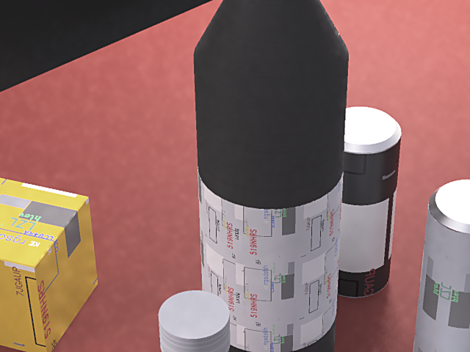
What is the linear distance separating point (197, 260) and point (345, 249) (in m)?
0.124

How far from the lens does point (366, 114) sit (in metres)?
0.798

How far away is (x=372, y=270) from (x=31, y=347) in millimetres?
241

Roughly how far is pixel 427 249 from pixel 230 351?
0.141 meters

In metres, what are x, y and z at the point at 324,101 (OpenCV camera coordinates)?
(0.049, -0.041, 0.649)

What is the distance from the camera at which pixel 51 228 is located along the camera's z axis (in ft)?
2.585

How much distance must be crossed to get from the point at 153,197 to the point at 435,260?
29.3cm

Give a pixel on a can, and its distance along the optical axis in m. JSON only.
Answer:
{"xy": [368, 201], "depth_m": 0.792}

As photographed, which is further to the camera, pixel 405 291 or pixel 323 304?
pixel 405 291

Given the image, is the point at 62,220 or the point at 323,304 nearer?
the point at 323,304

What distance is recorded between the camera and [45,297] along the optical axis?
0.781 metres

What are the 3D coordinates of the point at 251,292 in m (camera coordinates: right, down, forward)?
(0.010, 0.071, 0.720)

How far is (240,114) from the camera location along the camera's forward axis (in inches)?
25.45

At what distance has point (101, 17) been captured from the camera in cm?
250.8

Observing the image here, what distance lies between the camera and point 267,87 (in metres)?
0.634

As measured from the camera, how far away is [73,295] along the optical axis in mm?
825

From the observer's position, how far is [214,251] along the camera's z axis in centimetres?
72.1

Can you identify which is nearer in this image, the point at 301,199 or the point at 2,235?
the point at 301,199
